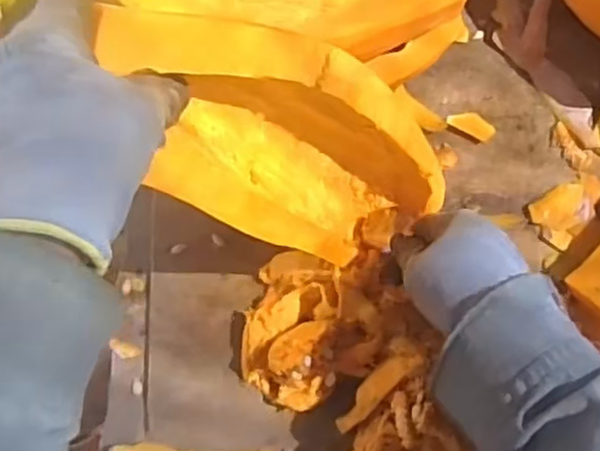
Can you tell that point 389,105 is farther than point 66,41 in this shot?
Yes

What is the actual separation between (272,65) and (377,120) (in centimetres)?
8.9

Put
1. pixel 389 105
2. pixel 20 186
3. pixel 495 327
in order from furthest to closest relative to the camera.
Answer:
pixel 389 105 > pixel 495 327 > pixel 20 186

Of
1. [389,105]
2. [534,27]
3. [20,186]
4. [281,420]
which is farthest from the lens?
[534,27]

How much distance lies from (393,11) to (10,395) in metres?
0.321

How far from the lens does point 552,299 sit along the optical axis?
410mm

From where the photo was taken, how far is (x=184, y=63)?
365mm

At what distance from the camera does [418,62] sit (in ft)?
1.771

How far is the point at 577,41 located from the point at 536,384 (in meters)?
0.366

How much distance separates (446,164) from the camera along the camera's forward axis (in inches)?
22.34

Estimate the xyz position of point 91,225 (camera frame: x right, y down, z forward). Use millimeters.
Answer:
(-86, 0, 311)

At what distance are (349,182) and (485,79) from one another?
0.535 ft

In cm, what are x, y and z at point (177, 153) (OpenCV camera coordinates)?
(-6.4, -3.8, 38.9)

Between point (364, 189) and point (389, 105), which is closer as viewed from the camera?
point (389, 105)

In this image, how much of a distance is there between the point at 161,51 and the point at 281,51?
0.070m

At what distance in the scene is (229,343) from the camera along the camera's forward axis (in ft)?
1.731

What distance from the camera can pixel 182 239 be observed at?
552 mm

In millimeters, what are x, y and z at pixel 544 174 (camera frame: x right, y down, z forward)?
(199, -42, 566)

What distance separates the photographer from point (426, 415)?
0.455 meters

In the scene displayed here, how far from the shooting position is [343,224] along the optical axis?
1.725ft

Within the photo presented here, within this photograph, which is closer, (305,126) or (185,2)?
(305,126)

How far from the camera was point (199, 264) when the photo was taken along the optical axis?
552 mm

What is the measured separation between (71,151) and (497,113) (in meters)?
0.380
